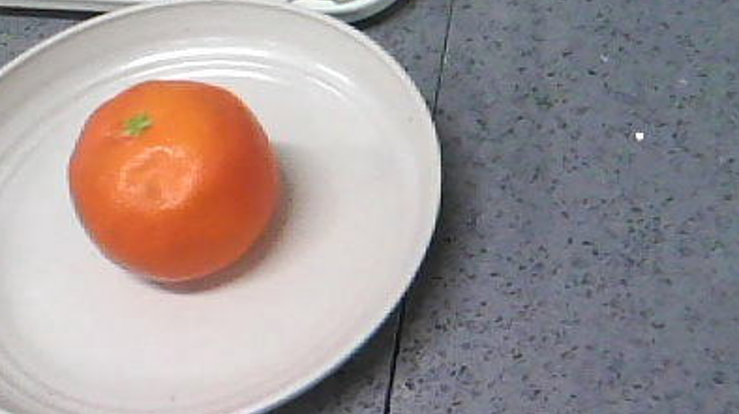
### Want the plate @ 68,347 farther from the image centre? Push it from which side, left or right?
right

### To move the plate @ 68,347 off the picture by the shortest route, should it be slid left or right?
left

### If an object sitting exactly at the photo's centre swapped places with the orange @ 171,160, which way would that object move, right or left?
left

